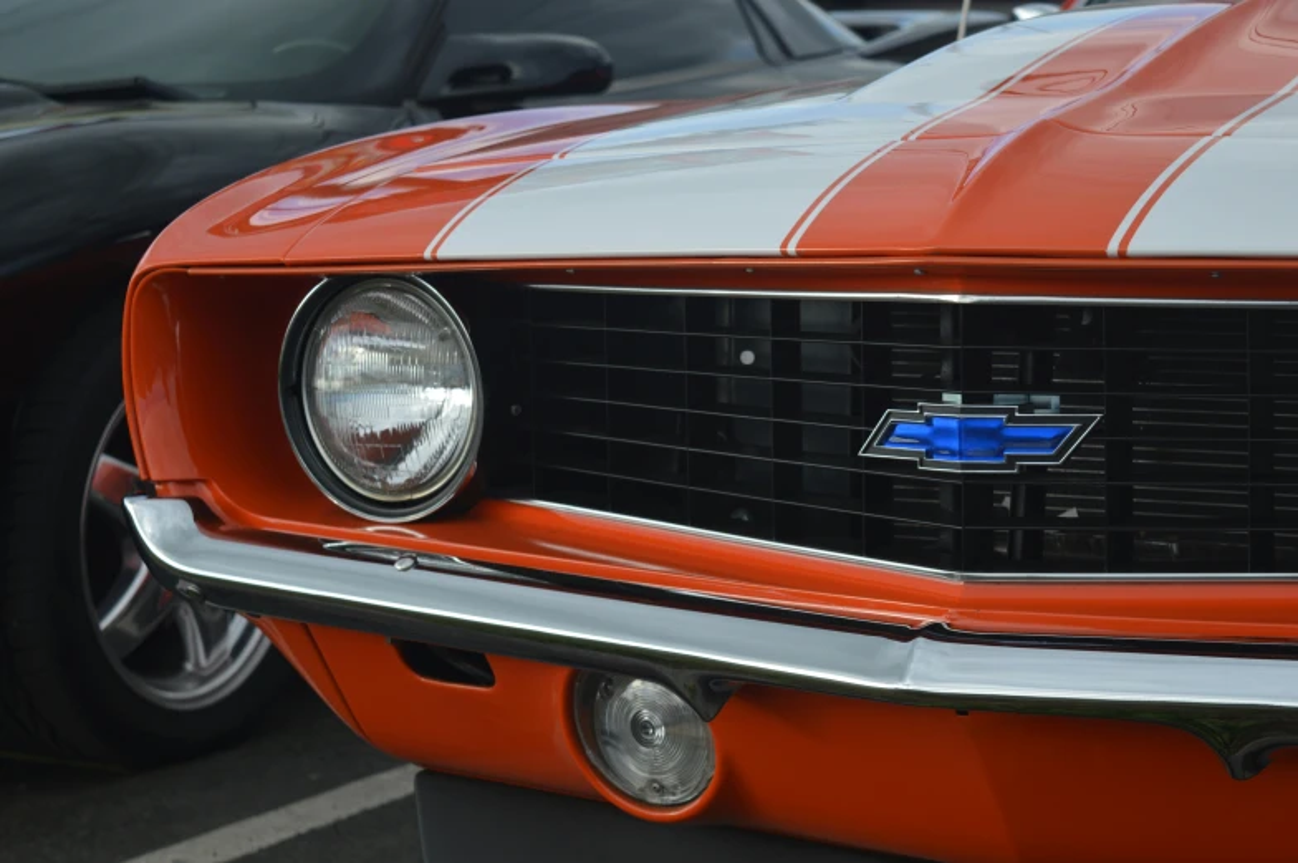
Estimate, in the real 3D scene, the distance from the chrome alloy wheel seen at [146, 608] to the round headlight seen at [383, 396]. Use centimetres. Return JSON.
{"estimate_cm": 90.1}
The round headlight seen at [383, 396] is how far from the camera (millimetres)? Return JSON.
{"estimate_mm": 2069}
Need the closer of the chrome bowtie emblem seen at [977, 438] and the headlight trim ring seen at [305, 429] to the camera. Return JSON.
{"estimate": "chrome bowtie emblem"}
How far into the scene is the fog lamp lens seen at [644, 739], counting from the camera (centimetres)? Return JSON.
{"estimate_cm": 198.9}
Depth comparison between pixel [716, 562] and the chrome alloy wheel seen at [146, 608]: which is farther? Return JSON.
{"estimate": "chrome alloy wheel seen at [146, 608]"}
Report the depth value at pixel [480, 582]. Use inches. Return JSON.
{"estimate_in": 78.1}
